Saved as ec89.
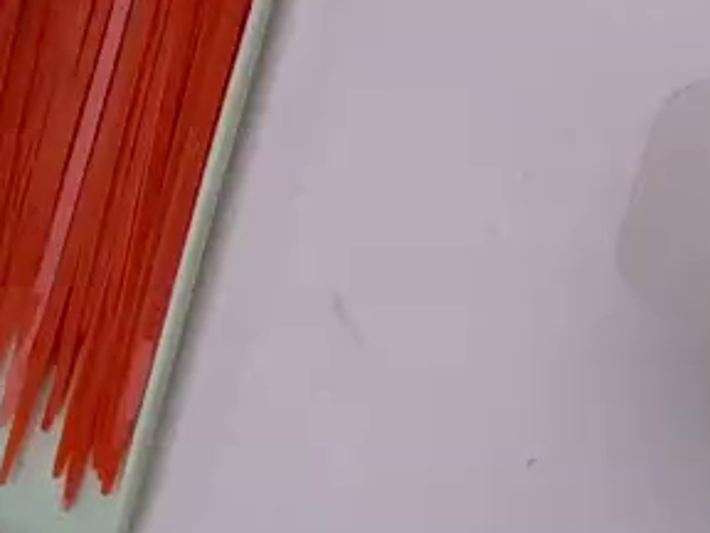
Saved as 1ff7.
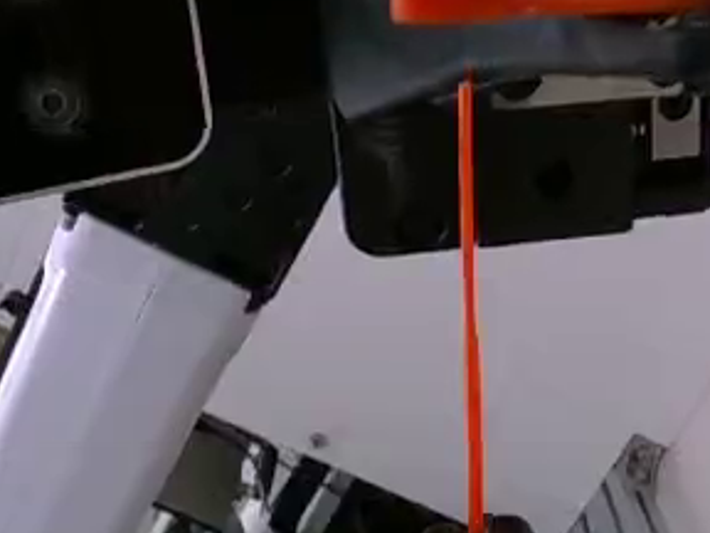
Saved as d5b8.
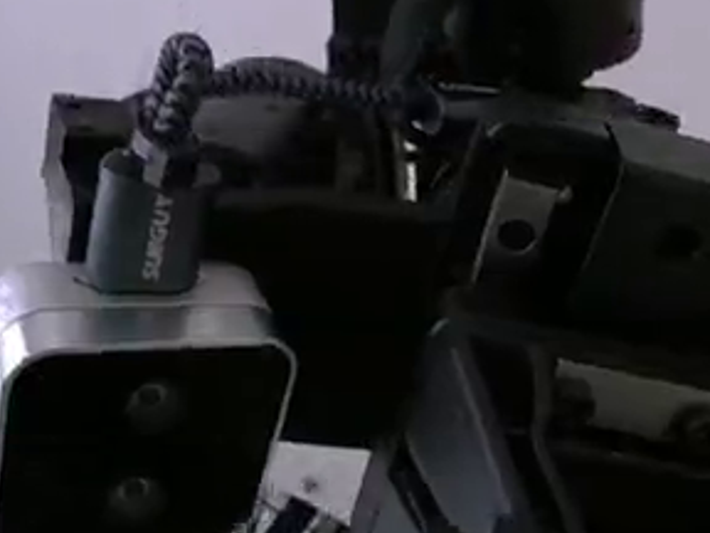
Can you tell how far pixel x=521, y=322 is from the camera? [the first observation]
28.5 cm
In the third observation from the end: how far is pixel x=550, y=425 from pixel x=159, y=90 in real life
16.6 cm
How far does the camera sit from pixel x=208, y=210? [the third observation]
14.5 cm
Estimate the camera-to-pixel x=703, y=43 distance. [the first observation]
26.3 cm
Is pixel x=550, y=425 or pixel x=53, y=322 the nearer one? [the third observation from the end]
pixel x=550, y=425
